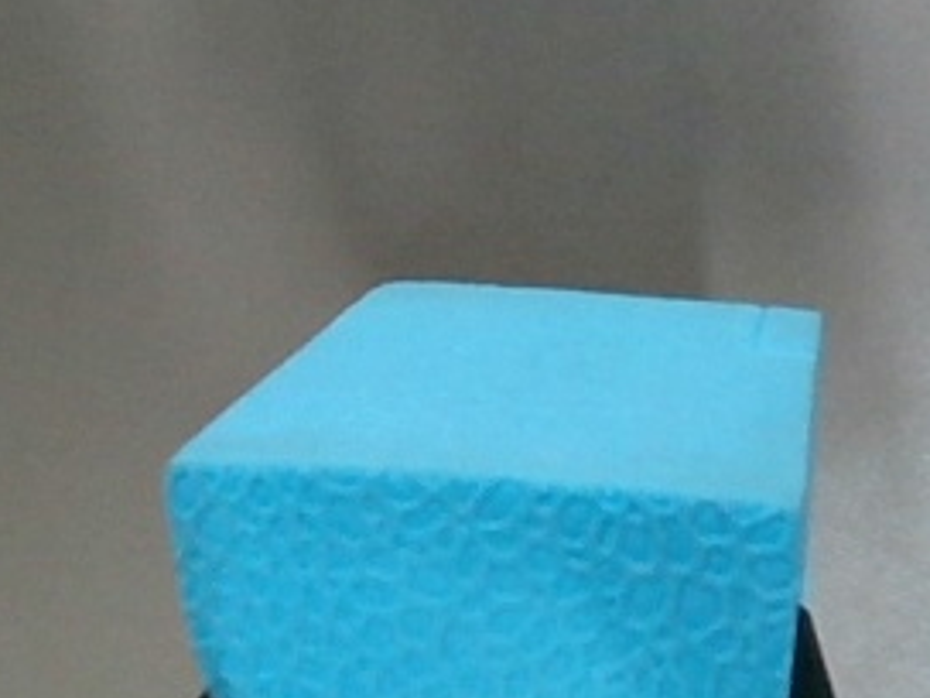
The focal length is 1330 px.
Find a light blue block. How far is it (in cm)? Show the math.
Pixel: (487, 538)
Edge pixels: (190, 630), (788, 666)
Size in pixels = √((788 − 190)² + (666 − 630)²) = 599 px
Real size ≈ 5.7 cm
Distance = focal length × real size ÷ size in pixels = 1330 × 5.7 ÷ 599 = 12.7 cm
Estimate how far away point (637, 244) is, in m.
0.263
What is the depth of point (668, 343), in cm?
15.9
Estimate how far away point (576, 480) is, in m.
0.118
